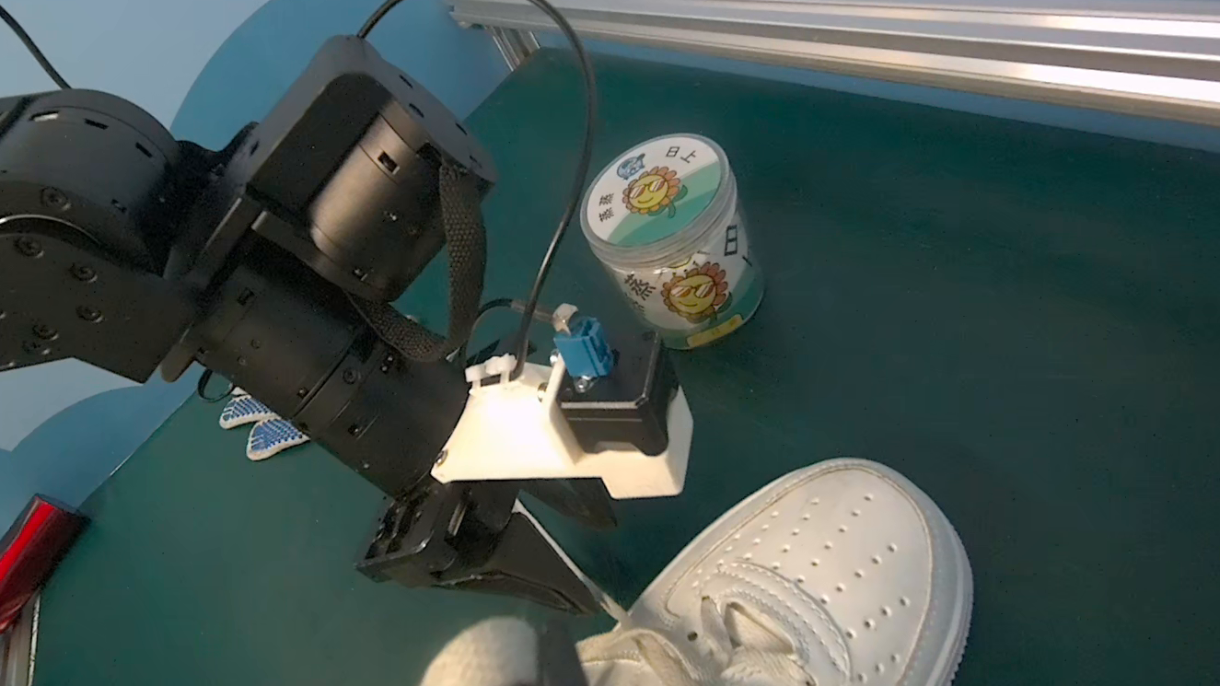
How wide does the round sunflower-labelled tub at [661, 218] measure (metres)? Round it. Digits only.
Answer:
0.07
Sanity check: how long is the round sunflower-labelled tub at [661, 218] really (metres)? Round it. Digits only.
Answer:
0.11
